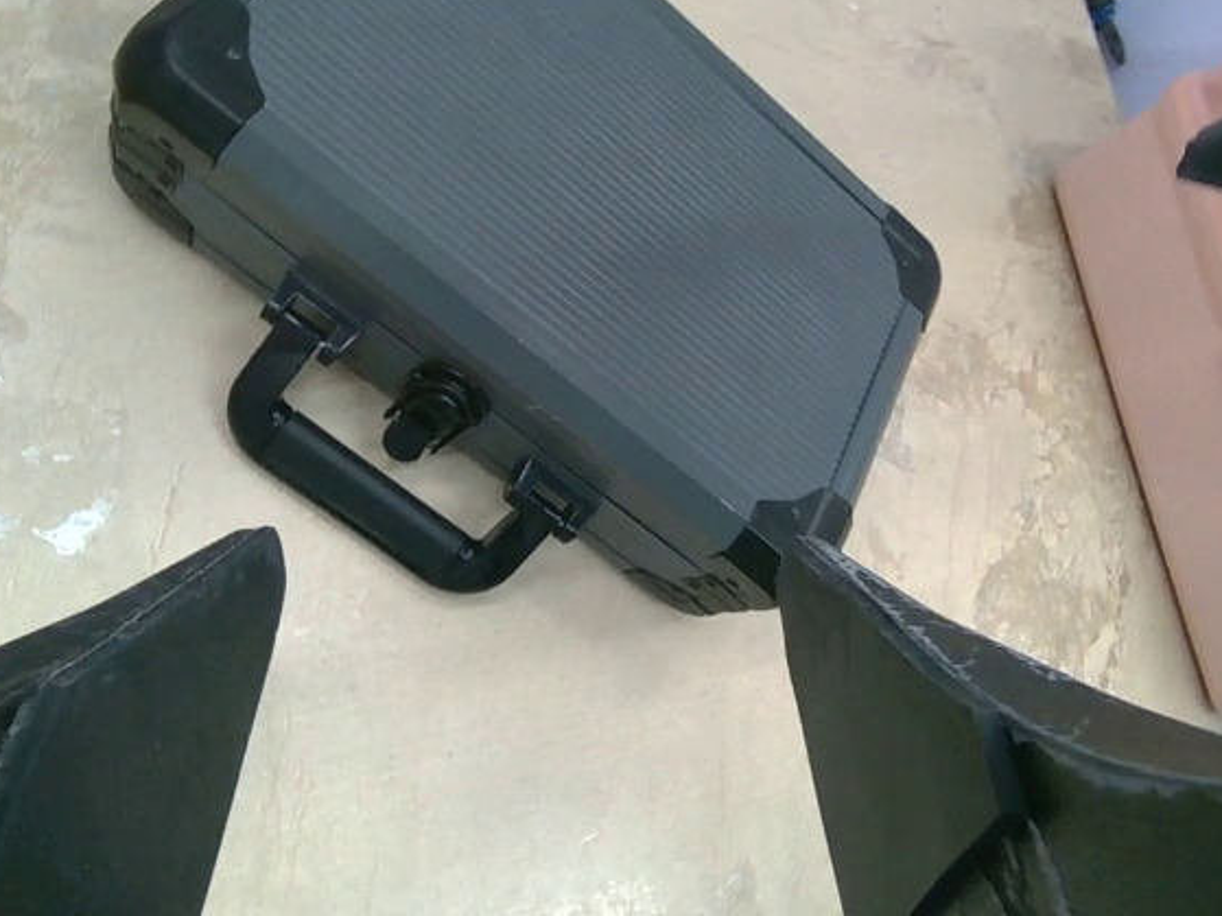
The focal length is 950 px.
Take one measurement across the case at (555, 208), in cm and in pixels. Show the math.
Real size ≈ 26.8 cm
Opposite edges: (299, 488), (709, 42)
Apparent size = √((709 - 299)² + (488 - 42)²) = 606 px
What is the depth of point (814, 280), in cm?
42.3
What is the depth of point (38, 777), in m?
0.080
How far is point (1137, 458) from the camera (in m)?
0.646
